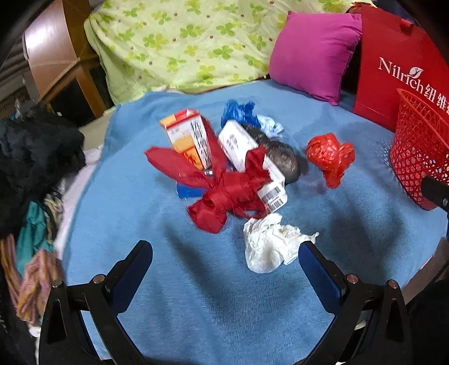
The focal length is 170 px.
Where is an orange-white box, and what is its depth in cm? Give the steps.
Pixel: (184, 127)
Endpoints: (174, 149), (205, 132)
Apparent size = √((205 - 174)² + (149 - 132)²) = 35 px
Actual size ≈ 4.4 cm
Distance from the camera = focal length × actual size / apparent size = 170 × 4.4 / 35 = 21.4 cm
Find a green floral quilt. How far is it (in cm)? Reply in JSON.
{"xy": [187, 46], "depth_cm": 63.4}
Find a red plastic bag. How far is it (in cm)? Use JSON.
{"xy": [332, 157], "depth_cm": 17.3}
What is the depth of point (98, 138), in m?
0.523
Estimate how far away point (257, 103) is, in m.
0.420
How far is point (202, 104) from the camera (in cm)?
50.7
